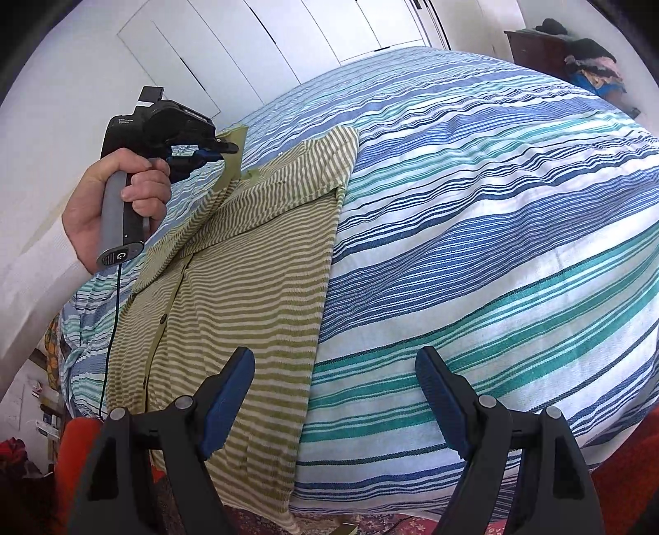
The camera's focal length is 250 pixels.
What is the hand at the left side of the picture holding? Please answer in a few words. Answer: A black and grey handheld gripper device
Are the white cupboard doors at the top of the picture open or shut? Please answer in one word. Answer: Shut
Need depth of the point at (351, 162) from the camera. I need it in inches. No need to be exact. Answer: 11 inches
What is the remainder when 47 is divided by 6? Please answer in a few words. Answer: The remainder is five.
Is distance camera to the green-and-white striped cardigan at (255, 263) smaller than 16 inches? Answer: Yes
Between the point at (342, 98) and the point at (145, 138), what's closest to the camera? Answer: The point at (145, 138)
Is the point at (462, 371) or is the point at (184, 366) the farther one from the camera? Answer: The point at (184, 366)
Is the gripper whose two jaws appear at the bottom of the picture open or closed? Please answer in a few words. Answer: It is open.
